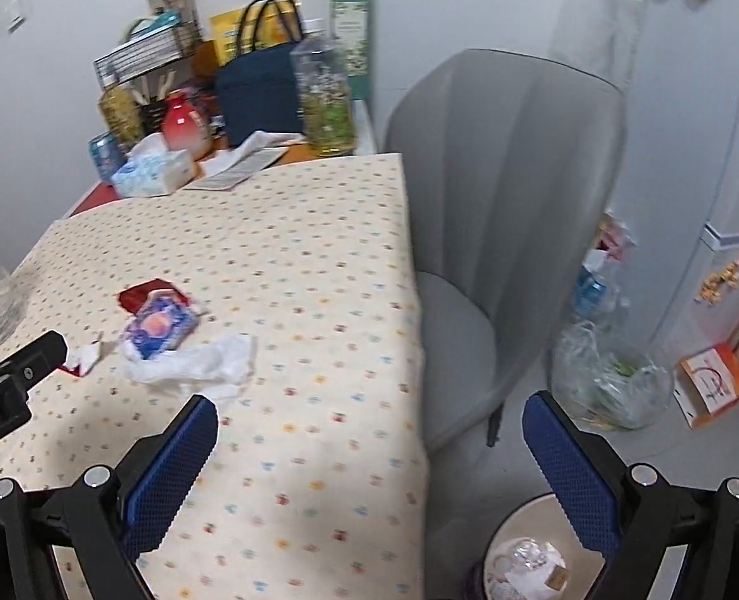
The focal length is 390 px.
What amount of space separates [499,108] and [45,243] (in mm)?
872

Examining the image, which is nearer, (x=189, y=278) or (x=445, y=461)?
(x=189, y=278)

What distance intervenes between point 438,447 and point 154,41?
1043mm

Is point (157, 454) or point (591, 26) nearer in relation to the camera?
point (157, 454)

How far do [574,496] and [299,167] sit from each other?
1.876 feet

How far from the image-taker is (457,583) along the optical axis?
0.719 m

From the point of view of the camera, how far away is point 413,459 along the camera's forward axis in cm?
25.7

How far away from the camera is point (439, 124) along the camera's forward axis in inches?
26.06

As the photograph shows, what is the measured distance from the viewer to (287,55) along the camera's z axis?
0.570 meters

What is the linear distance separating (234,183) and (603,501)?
609 millimetres

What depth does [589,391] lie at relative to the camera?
0.886 metres

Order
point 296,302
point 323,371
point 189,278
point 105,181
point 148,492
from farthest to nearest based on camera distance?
point 105,181, point 189,278, point 296,302, point 323,371, point 148,492

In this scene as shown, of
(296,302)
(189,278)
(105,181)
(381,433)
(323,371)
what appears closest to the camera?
(381,433)

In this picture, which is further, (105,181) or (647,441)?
(647,441)

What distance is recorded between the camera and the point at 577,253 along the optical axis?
1.401ft

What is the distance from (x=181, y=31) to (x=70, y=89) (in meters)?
0.467

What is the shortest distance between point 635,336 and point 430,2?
1.109 m

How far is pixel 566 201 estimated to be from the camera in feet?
1.469

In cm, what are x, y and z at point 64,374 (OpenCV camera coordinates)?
(-33.0, 8.4, 31.8)

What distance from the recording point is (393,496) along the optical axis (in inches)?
9.04

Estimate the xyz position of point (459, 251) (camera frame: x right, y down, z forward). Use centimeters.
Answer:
(17.9, -9.4, 74.8)

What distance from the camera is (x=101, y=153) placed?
2.060 ft

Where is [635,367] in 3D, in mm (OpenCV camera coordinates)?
(693, 184, 826)
